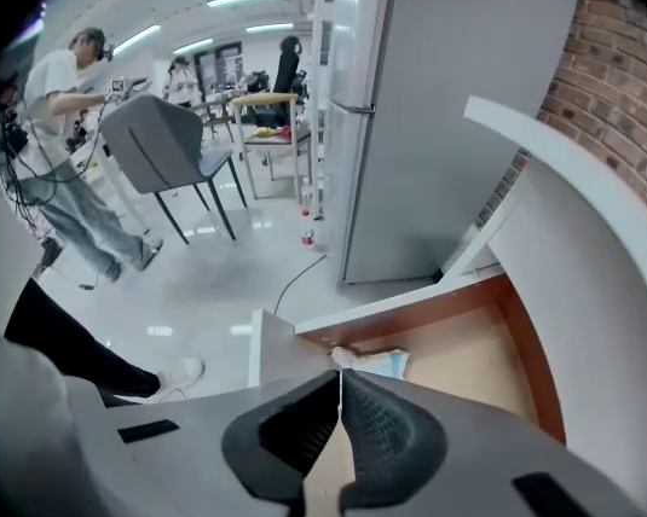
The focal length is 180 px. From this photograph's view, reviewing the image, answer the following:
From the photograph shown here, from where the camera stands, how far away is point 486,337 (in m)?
0.186

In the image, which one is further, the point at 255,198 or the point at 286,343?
the point at 255,198

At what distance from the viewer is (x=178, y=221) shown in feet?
4.358

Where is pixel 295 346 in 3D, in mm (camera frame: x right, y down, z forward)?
(-35, 106, 208)

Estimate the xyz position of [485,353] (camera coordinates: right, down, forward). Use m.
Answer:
(0.223, 0.127, 0.177)

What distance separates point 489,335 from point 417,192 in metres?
0.478

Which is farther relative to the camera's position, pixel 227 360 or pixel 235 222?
pixel 235 222

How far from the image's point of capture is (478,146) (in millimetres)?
400

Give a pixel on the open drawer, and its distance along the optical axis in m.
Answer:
[481,359], 0.175 m

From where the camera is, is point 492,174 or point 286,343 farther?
point 492,174

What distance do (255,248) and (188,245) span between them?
1.730 ft

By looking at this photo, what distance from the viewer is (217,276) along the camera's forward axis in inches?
39.15

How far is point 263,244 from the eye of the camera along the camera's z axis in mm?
1146

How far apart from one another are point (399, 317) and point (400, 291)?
0.822 meters

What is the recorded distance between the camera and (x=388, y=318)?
19.2 centimetres

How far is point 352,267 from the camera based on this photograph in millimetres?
821

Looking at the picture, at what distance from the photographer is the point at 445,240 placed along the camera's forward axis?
2.415 ft

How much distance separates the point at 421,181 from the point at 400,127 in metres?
0.187
